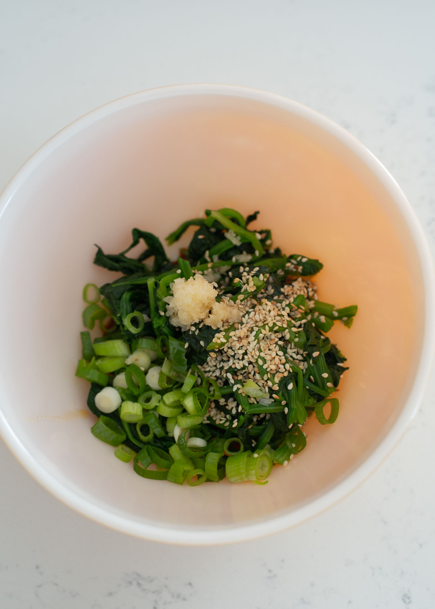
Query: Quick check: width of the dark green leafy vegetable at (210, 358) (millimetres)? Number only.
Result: 121
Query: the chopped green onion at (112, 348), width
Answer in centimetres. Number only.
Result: 0.8
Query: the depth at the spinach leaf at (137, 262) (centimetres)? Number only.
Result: 28.1
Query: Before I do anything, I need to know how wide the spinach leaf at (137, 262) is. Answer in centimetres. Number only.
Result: 2.1
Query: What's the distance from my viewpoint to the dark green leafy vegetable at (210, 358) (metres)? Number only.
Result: 0.251
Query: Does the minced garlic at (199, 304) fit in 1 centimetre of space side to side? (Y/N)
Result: N
